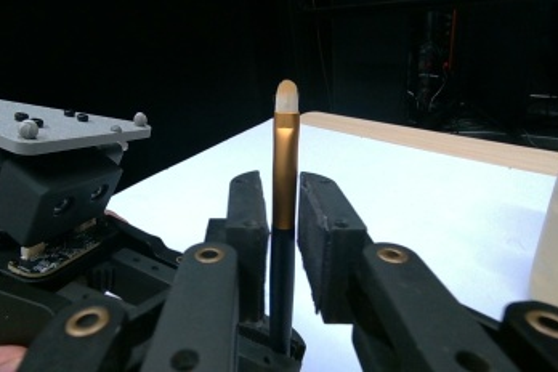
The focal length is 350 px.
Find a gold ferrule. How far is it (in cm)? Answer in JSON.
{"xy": [286, 121], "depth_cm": 8.4}
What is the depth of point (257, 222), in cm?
7.7
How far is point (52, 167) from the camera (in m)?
0.12
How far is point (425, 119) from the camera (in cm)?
181.1
